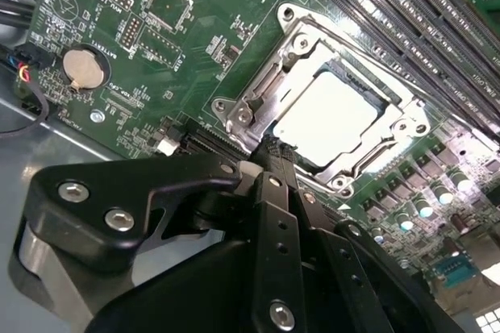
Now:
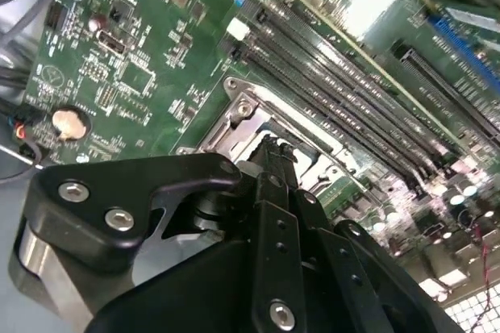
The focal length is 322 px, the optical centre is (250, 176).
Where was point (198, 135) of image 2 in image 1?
[240, 82]
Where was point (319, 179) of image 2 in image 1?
[382, 139]
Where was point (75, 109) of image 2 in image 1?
[91, 49]
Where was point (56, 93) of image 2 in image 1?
[69, 28]
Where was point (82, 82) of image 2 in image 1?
[101, 13]
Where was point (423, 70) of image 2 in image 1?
out of view
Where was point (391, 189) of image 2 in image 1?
[463, 151]
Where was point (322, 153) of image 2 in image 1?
[389, 104]
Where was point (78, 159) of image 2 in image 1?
[93, 116]
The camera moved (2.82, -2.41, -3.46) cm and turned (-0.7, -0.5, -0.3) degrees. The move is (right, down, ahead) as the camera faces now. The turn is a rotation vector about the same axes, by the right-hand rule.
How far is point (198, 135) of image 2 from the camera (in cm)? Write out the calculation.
Same point in image 1: (240, 82)
Lens distortion: small
Without the rotation = (240, 82) rotated by (0.7, 0.5, 0.3) degrees = (243, 78)
Disparity in y = 78 - 135 = -57 px
Pixels from centre = 78 - 176 = -98 px
Depth = (focal length * move down - pixels from centre * move ahead) / disparity = (322 * (-2.41) - (-98) * (-3.46)) / (-57) = (-776.02 - 339.08) / (-57) = -1115.1 / (-57) = 19.6 cm
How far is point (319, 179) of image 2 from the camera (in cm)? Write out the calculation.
Same point in image 1: (382, 139)
Lens distortion: small
Without the rotation = (382, 139) rotated by (0.7, 0.5, 0.3) degrees = (386, 136)
Disparity in x = 386 - 319 = 67 px
Pixels from centre = 386 - 250 = 136 px
Depth = (focal length * move right - pixels from centre * move ahead) / disparity = (322 * 2.82 - 136 * (-3.46)) / 67 = (908.04 - (-470.56)) / 67 = 1378.6 / 67 = 20.6 cm
